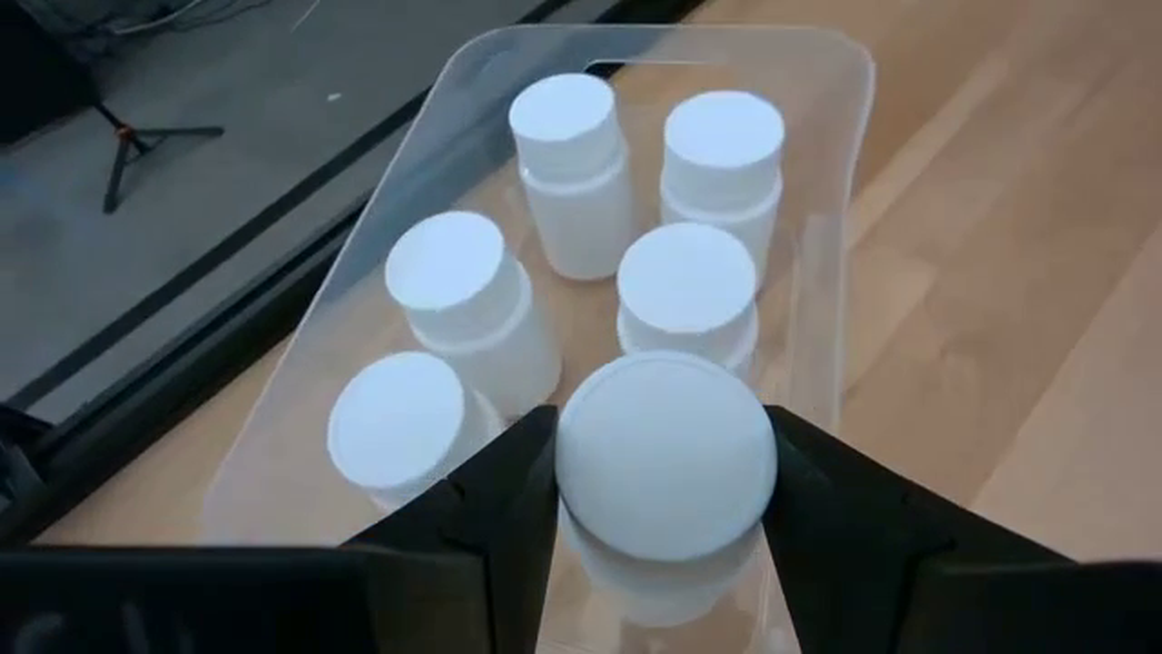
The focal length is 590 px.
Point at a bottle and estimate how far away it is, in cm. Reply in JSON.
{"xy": [563, 111], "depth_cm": 18.6}
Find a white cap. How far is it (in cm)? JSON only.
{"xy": [667, 455], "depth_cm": 9.0}
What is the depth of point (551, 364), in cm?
20.0
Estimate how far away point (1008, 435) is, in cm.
18.8
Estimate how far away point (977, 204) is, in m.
0.236
